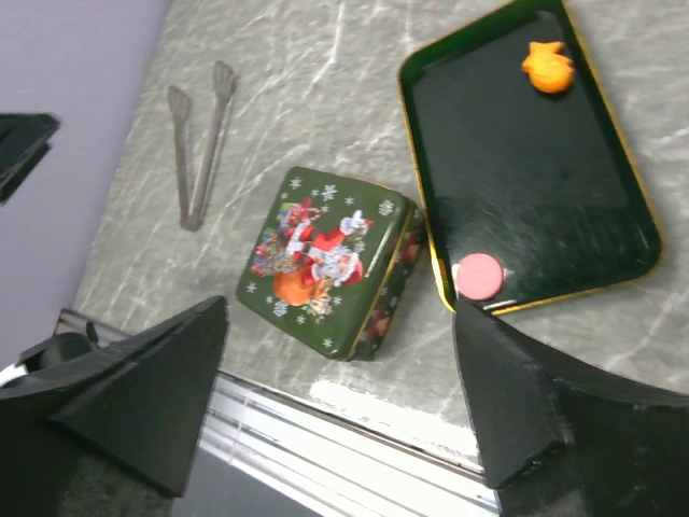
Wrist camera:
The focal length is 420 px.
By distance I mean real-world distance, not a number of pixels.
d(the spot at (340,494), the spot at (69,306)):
25.7 inches
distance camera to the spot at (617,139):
14.2 inches
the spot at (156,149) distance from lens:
29.8 inches
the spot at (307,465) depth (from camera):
17.7 inches
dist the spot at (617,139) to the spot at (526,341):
13.4 inches
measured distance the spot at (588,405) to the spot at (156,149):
32.4 inches
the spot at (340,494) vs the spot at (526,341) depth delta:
12.7 inches
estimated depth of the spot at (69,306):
31.0 inches
